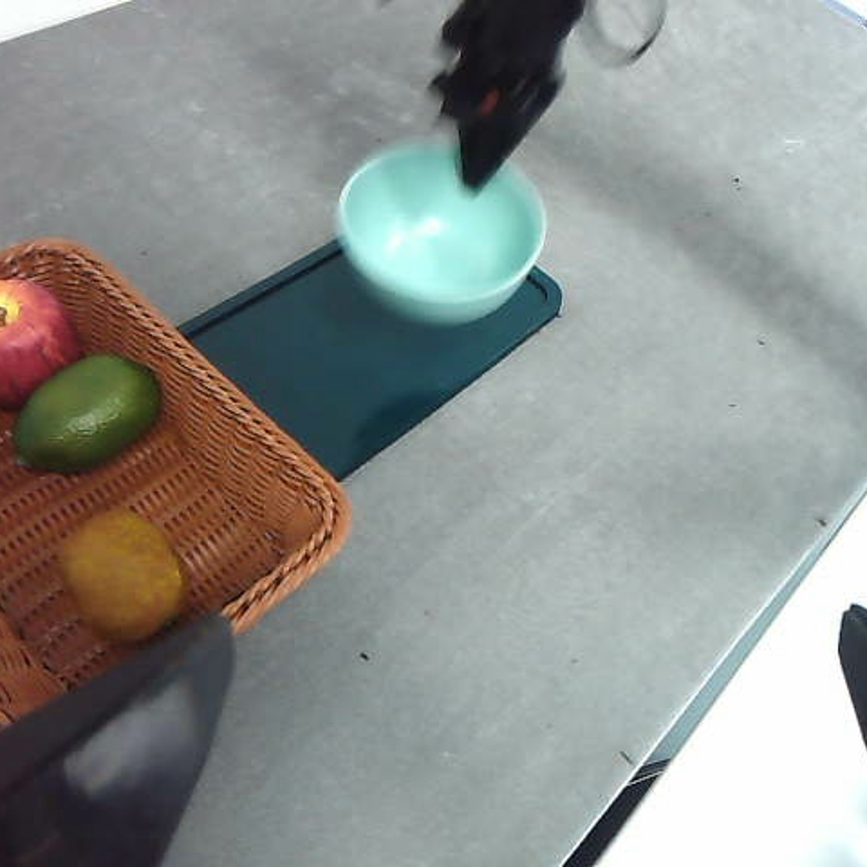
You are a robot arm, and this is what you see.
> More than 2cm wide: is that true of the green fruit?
Yes
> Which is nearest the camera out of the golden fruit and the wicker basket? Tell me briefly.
That would be the golden fruit.
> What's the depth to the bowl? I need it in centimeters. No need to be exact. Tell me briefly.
About 60cm.
